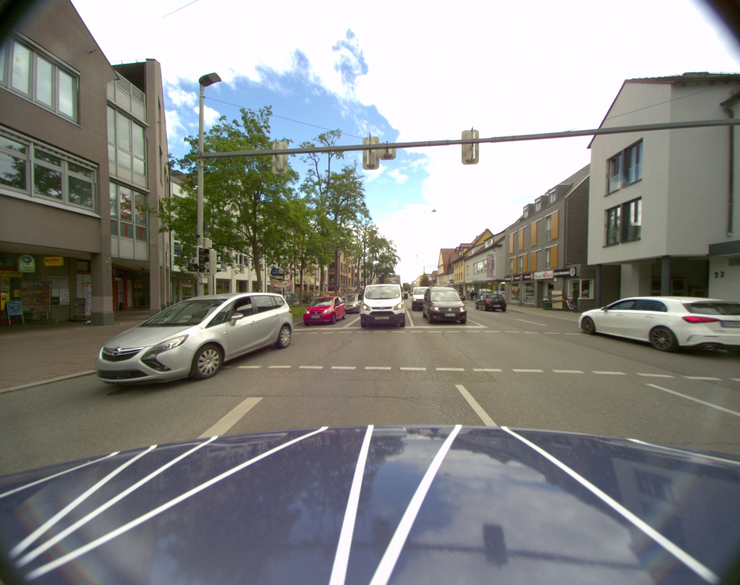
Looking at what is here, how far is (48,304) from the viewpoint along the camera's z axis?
12.1 meters

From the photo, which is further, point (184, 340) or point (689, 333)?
point (689, 333)

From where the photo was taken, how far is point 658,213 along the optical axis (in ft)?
43.1

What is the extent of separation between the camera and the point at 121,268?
17873 mm

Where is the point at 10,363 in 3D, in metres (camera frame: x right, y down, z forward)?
(-9.09, 1.72, 6.55)

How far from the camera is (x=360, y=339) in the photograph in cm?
944

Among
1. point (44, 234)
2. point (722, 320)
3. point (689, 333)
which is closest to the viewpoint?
point (722, 320)

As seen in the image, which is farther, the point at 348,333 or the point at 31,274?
the point at 31,274

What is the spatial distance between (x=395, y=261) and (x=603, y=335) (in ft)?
173

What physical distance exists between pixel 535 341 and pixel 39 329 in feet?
65.9

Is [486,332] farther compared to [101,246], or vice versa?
[101,246]

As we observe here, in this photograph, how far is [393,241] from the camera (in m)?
62.0

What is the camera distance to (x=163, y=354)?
4.33 metres

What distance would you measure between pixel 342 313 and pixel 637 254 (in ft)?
54.8

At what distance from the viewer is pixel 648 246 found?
13713 mm

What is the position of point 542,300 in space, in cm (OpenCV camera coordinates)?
(1611, 44, 2441)

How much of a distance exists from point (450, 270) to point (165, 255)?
61999mm

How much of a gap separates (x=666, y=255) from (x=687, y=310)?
31.6ft

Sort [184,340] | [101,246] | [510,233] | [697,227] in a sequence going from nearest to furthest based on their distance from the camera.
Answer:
[184,340], [101,246], [697,227], [510,233]

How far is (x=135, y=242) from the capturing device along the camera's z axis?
1367 cm

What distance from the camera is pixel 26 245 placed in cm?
939

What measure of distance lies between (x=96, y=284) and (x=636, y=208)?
2778cm

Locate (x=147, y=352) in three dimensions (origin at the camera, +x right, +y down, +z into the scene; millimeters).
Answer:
(-3700, 934, 4294)
